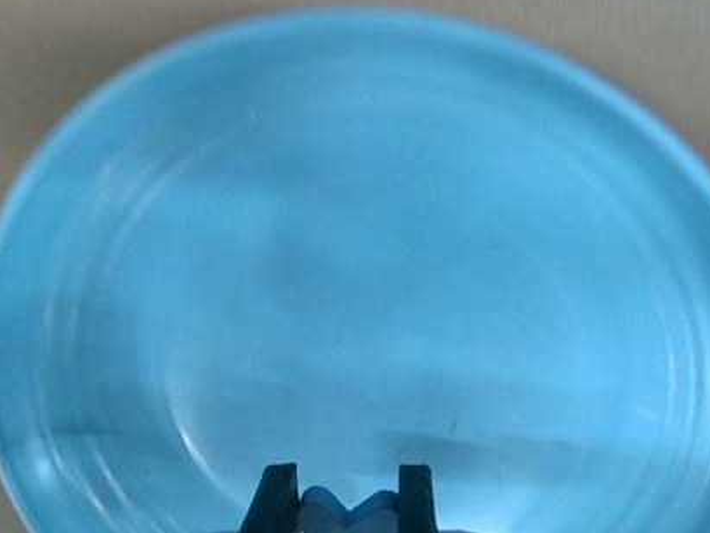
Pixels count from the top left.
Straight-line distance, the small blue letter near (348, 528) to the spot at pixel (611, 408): 7.3 centimetres.
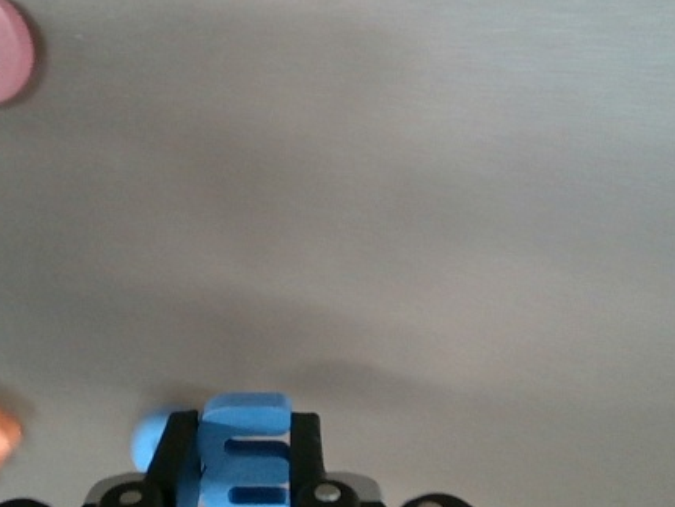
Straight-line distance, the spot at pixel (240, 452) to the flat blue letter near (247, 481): 0.7 centimetres.
